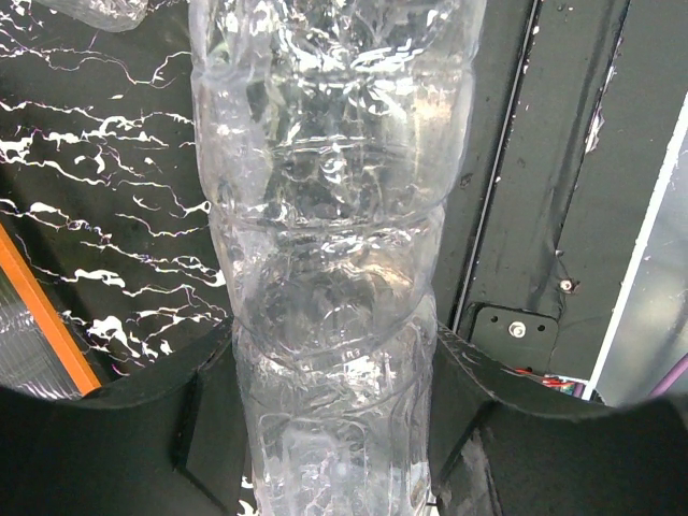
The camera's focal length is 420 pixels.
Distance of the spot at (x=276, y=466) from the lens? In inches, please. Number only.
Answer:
4.1
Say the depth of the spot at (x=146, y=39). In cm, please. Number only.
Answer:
35.1
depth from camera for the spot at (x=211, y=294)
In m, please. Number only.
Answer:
0.395
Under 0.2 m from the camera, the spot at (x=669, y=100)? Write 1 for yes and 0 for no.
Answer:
0
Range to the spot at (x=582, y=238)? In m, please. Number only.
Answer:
0.341
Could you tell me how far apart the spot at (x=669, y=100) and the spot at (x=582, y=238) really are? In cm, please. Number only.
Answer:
11.7
